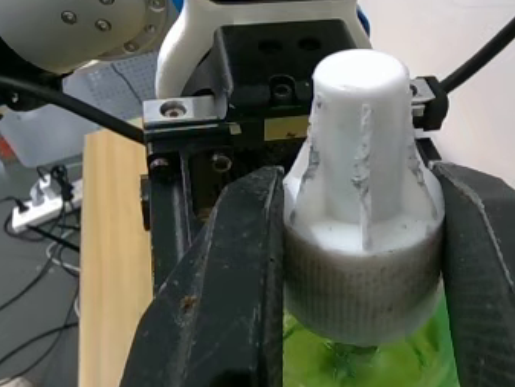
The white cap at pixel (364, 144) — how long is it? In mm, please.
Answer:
~45 millimetres.
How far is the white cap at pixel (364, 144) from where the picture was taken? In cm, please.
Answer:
~8.1 centimetres.
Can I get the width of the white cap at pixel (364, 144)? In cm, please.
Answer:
~2.4 centimetres.
